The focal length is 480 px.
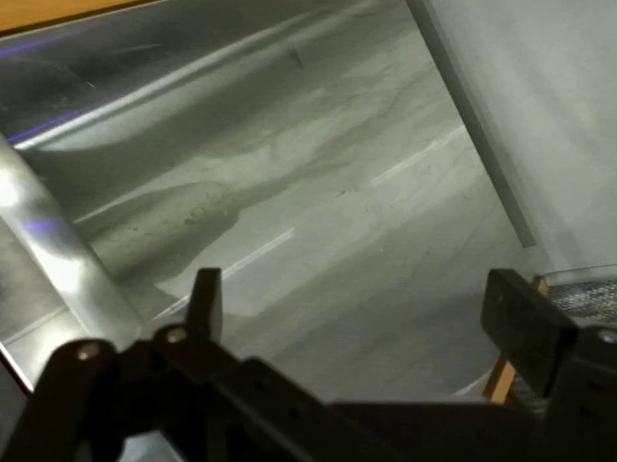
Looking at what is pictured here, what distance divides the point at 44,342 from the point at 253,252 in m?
0.21

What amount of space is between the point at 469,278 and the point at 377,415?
2.299 feet

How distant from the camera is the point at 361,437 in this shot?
0.252 ft

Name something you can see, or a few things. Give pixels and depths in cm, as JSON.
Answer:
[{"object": "stainless steel dishwasher door", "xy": [317, 213], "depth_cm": 54.2}]

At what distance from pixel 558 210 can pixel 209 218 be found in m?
0.70

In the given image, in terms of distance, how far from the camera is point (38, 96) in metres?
0.34

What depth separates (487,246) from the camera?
827 mm

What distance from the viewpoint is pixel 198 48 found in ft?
1.51

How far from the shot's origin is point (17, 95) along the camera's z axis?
0.32 metres

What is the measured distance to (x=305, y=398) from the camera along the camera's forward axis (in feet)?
0.29

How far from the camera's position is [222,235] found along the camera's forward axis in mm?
440

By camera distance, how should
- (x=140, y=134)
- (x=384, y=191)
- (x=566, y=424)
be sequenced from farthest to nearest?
(x=384, y=191), (x=140, y=134), (x=566, y=424)

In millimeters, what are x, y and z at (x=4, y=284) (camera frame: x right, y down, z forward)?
(-188, 33, 283)

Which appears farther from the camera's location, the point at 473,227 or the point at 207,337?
the point at 473,227

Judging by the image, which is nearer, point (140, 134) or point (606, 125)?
point (140, 134)

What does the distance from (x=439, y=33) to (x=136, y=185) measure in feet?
2.16

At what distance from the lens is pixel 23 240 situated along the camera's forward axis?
27.1 centimetres

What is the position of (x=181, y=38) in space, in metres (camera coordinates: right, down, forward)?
(-0.120, -0.182, 0.446)
